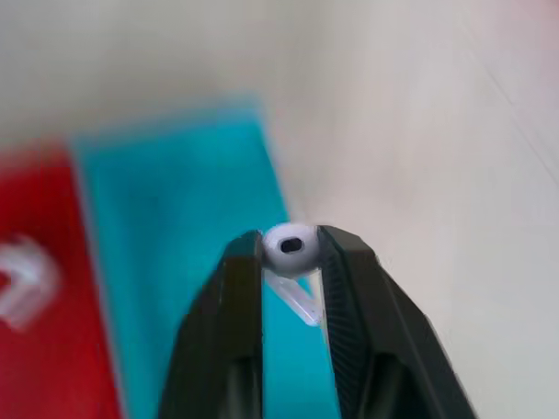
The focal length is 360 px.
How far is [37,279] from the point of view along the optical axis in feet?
0.522

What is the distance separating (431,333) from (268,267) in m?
0.046

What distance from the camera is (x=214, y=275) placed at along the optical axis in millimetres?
74

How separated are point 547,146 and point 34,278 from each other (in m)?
0.286

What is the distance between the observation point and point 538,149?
0.219m

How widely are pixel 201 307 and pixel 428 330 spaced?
0.041m

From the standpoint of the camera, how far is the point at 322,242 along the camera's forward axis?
0.306 ft

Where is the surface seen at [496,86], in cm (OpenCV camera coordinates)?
(13.5, -7.6, 22.8)

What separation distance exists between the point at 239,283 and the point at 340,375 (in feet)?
0.094

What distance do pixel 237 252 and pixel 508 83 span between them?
0.759ft

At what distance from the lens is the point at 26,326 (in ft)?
0.515

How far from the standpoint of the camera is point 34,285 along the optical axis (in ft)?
0.522

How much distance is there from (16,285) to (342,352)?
0.518 feet

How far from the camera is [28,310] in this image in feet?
0.519

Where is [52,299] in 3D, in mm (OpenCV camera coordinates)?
(-101, 40, 158)

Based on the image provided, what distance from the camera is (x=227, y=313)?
2.51 inches

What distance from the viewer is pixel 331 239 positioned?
0.085m

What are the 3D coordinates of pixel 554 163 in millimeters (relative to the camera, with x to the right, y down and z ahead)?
(163, -28, 218)
